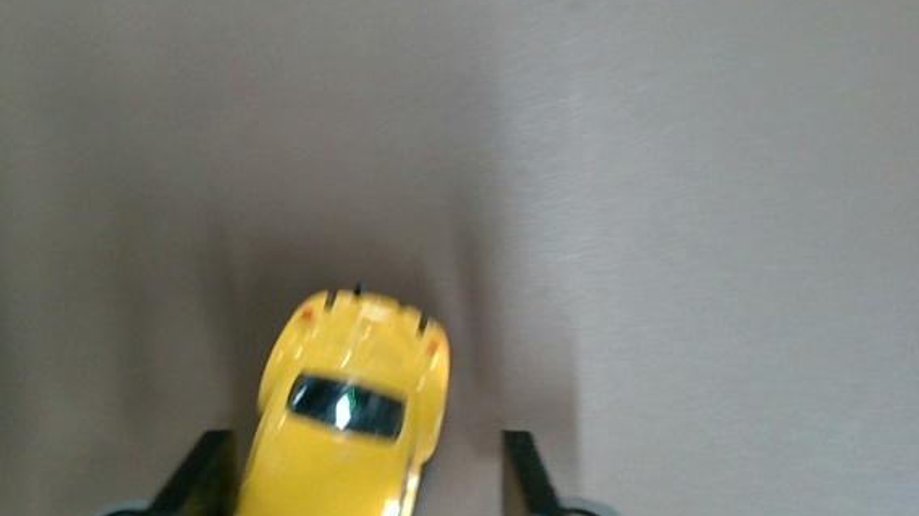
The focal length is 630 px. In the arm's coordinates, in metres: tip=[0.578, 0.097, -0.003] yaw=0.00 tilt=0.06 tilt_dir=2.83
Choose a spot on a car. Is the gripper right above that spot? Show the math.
Car: pixel (353, 393)
Where the gripper would land: (366, 455)
Offset right in the picture: about 0.001 m
Offset up in the picture: about 0.027 m
Picture right, in the arm's axes = (cos(yaw), sin(yaw)) = (cos(0.00), sin(0.00)) = (1.000, 0.000)
Picture up, in the arm's axes = (-sin(yaw), cos(yaw)) = (0.000, 1.000)
Move = offset right * picture right + offset up * picture up = 0.001 * (1.000, 0.000) + 0.027 * (0.000, 1.000) = (0.001, 0.027) m
New position = tip + move = (0.578, 0.097) + (0.001, 0.027) = (0.579, 0.124) m
Length of the move = sqrt(0.001^2 + 0.027^2) = 0.027 m
Lined up (within 0.02 m)? 0.027 >= 0.02, so no
